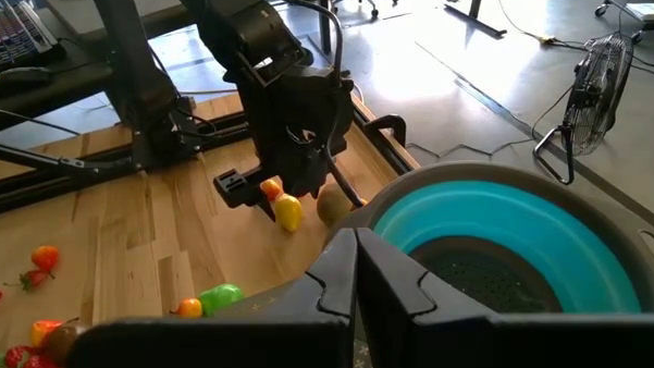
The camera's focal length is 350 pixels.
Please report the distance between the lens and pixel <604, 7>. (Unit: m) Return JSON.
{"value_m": 2.907}
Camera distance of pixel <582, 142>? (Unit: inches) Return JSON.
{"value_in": 63.4}
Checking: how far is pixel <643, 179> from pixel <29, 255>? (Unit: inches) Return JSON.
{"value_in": 91.3}
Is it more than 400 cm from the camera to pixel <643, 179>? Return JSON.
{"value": false}
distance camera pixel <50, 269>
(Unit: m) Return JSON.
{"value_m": 0.514}
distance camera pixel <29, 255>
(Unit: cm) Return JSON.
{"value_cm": 54.1}
